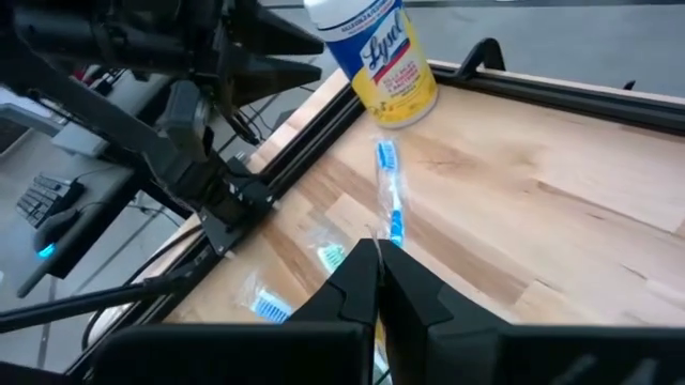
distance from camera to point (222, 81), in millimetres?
242 mm or so.
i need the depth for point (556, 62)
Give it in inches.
Approximately 64.6 in.
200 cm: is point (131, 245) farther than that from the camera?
yes
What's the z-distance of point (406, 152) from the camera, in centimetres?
It's 49.1 cm away.
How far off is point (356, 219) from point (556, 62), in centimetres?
That's roughly 168.2 cm.
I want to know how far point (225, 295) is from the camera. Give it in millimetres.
Estimated at 508 mm.
